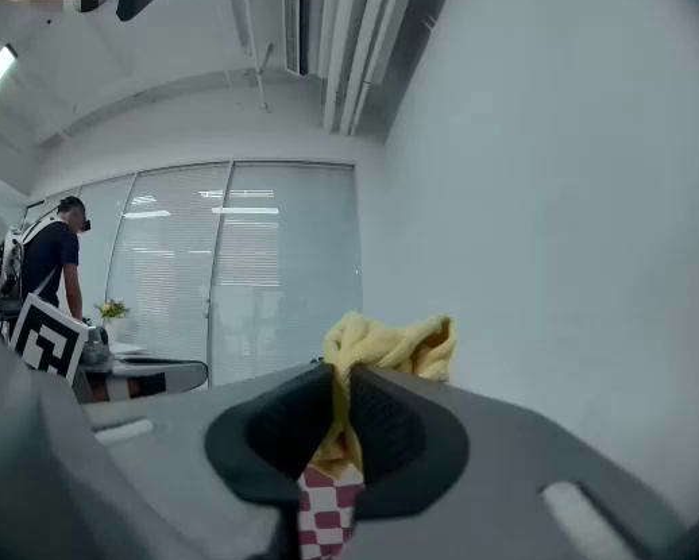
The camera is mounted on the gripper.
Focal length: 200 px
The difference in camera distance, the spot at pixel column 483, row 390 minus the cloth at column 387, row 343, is 0.52 metres.
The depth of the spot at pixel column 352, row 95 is 1.27 metres.
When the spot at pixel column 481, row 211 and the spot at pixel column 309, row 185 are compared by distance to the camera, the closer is the spot at pixel column 481, row 211.
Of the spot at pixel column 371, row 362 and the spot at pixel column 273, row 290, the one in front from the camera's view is the spot at pixel column 371, row 362.
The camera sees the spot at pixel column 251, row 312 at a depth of 1.31 metres.
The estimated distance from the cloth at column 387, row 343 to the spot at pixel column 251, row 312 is 1.39 metres.
